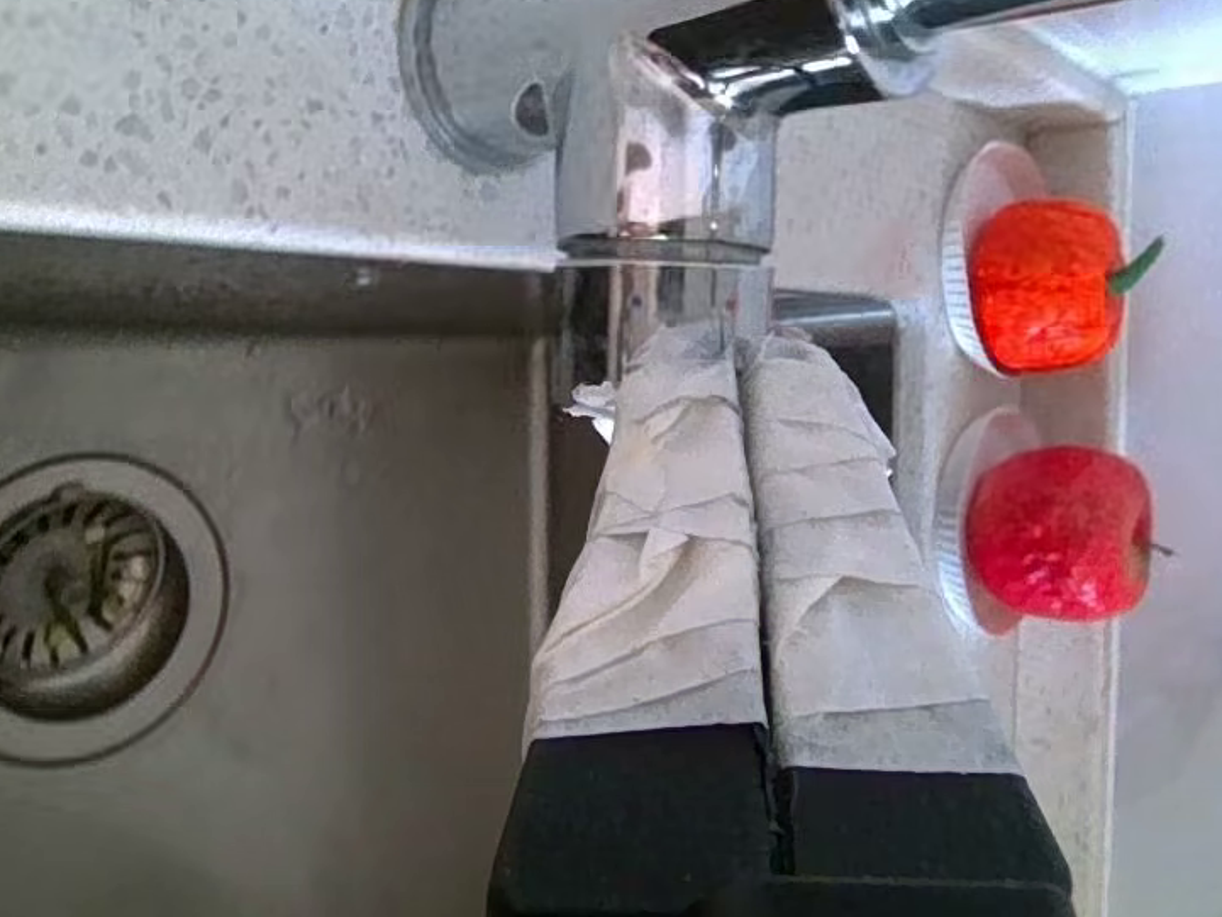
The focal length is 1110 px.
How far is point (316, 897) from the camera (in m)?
0.50
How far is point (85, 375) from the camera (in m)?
0.40
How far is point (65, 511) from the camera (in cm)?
40.0
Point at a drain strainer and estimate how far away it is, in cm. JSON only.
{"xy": [70, 595], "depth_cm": 40.6}
